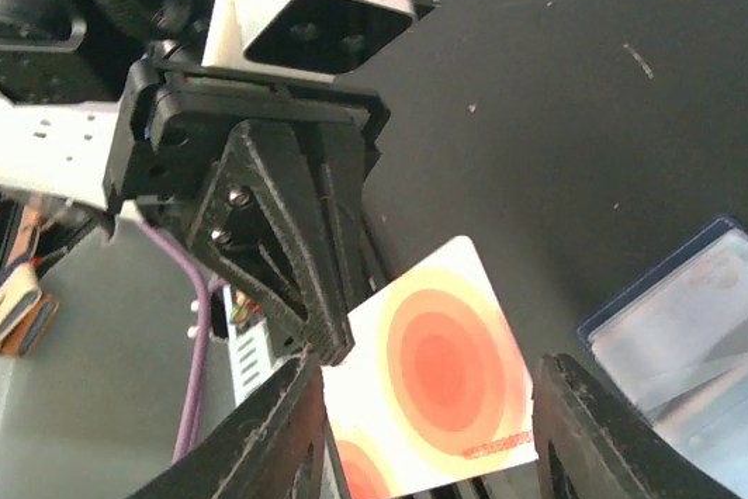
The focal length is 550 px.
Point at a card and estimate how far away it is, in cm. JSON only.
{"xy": [429, 394], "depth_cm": 14.5}
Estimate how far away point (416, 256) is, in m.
0.398
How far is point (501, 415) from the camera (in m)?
0.127
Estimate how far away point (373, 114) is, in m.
0.235
